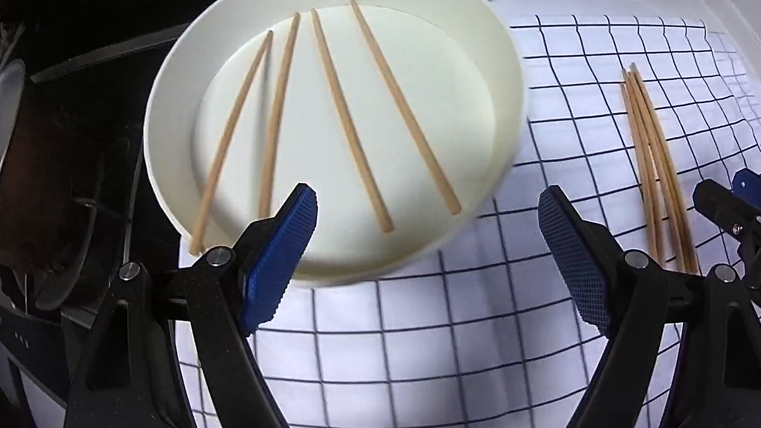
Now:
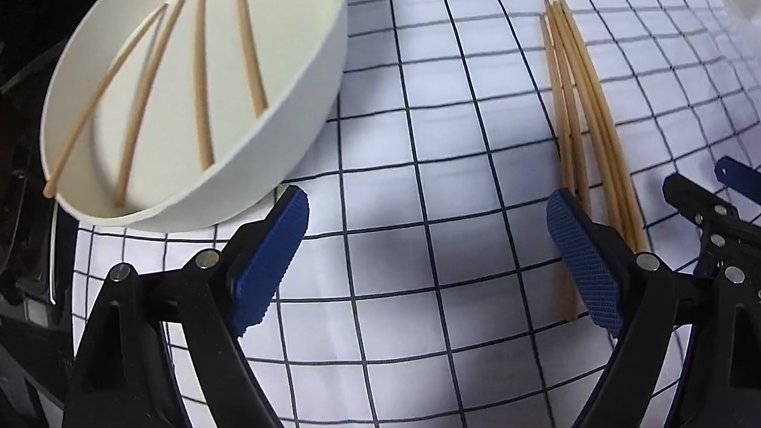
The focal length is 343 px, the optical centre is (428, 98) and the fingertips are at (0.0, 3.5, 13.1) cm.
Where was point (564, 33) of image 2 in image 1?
[639, 100]
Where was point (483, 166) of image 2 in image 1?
[595, 206]
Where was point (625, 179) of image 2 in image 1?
[684, 214]
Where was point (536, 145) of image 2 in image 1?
[628, 190]
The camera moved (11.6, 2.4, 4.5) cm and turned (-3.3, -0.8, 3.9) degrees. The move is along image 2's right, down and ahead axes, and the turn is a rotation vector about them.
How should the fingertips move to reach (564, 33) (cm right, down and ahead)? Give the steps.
Match in image 1: (639, 100)
Lens distortion: too large to triangulate
Depth by eye ≈ 26.6 cm
Right of the camera ≈ 11.3 cm
Down from the camera ≈ -5.5 cm
Offset = (right, down, depth) − fingertips = (11.3, -5.5, 26.6) − (0.0, 3.5, 13.1) = (11.3, -9.0, 13.5) cm
Is that point where the fingertips would close? no
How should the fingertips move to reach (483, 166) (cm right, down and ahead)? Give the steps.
Match in image 1: (595, 206)
Lens distortion: too large to triangulate
Depth by eye ≈ 21.1 cm
Right of the camera = (x − centre x) × depth ÷ focal length = (483 − 428) × 21.1 ÷ 343 = 3.4 cm
Down from the camera = (y − centre y) × depth ÷ focal length = (166 − 98) × 21.1 ÷ 343 = 4.2 cm
Offset = (right, down, depth) − fingertips = (3.4, 4.2, 21.1) − (0.0, 3.5, 13.1) = (3.4, 0.7, 8.0) cm
Is that point where the fingertips would close? no
